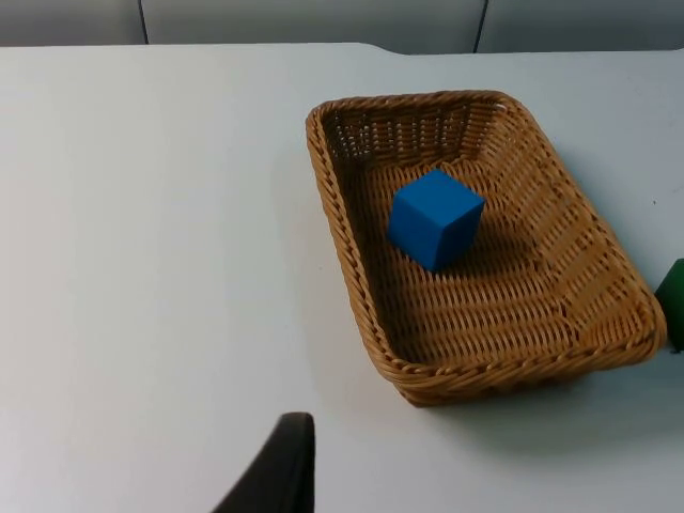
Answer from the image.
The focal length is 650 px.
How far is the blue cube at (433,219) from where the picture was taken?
around 48.8 cm
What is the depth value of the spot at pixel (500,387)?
around 45.0 cm
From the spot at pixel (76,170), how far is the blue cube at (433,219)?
around 33.1 cm
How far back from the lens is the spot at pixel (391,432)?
around 43.9 cm
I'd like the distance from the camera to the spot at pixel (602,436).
around 44.7 cm
